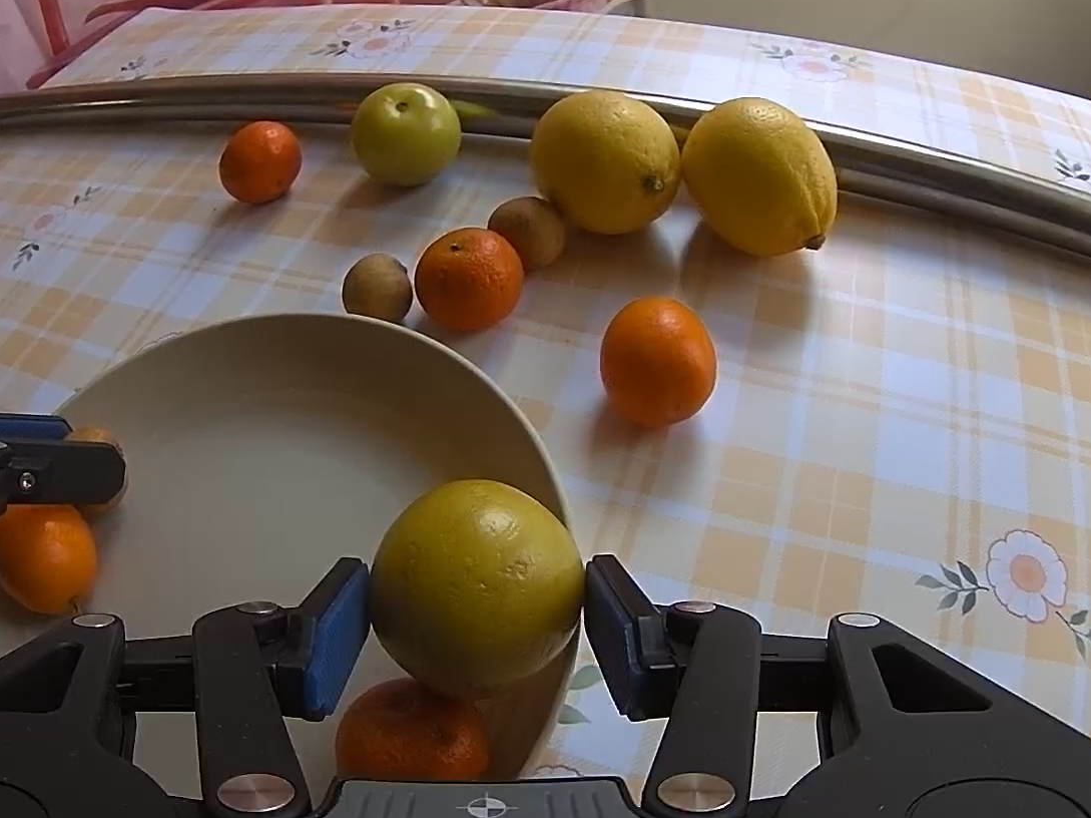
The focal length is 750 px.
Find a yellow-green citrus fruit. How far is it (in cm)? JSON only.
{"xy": [477, 584], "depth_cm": 12.2}
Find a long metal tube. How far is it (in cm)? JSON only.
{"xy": [963, 168], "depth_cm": 25.5}
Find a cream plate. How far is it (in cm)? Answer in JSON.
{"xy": [271, 439], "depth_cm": 24.5}
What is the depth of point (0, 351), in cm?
30.7
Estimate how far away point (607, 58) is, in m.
0.391
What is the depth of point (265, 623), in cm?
9.4
